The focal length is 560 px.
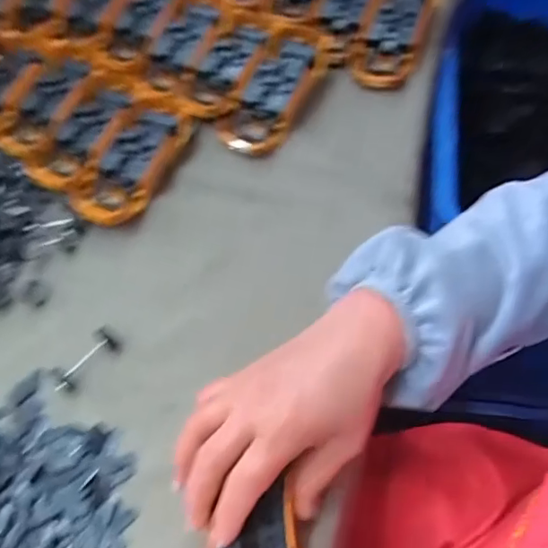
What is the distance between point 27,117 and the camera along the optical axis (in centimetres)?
53.4

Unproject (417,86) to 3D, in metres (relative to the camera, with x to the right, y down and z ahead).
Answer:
(0.127, -0.163, 0.552)

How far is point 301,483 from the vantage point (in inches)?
12.29

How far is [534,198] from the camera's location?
0.371 metres

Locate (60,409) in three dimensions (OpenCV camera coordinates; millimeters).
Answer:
(-154, 98, 381)

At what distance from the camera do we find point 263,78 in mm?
538

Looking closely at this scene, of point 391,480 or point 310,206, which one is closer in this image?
point 391,480

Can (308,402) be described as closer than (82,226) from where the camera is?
Yes

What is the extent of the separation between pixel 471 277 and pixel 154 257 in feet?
0.792

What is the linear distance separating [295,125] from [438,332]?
275 mm

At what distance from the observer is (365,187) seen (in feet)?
1.685

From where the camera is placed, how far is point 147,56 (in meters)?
0.573

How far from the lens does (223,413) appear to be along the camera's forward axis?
31.4 centimetres

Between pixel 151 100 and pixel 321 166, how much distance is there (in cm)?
16.1

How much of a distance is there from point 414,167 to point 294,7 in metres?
0.226

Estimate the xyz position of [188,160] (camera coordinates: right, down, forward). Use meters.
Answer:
(-0.078, -0.096, 0.518)

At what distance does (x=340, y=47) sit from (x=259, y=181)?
17.4 centimetres

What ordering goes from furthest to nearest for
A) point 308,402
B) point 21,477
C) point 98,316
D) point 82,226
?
point 82,226 → point 98,316 → point 21,477 → point 308,402

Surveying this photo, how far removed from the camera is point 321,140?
524 millimetres

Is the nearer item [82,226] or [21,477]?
[21,477]

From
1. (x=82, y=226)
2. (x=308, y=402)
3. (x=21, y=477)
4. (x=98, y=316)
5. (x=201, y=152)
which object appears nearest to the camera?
(x=308, y=402)

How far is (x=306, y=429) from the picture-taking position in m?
0.301

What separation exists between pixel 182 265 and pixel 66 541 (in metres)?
0.224
